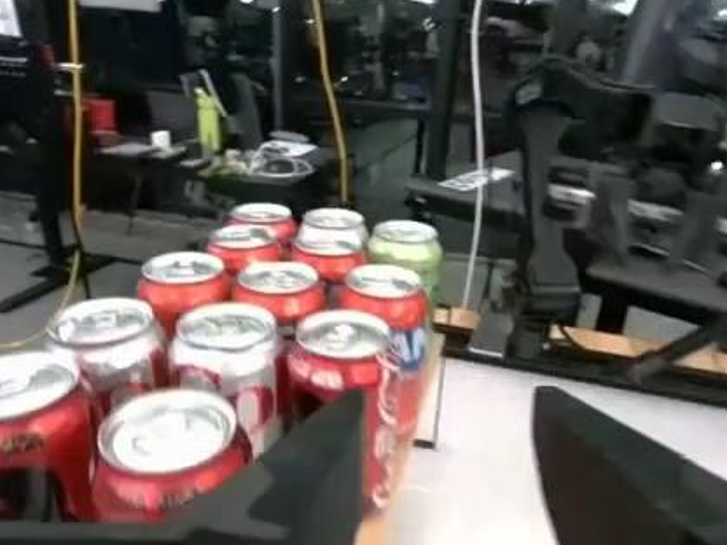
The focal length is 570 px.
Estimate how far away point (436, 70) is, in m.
1.191
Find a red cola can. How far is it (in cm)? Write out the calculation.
Position in the image: (224, 350)
Opposite edges: (172, 381), (278, 379)
Size in pixels = sqrt((278 - 172)^2 + (381 - 379)^2) = 106 px
Physical size: about 5.6 cm
Distance from the camera = focal length * physical size / size in pixels = 570 * 5.6 / 106 = 30.1 cm
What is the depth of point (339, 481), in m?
0.078
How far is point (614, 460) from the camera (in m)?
0.074
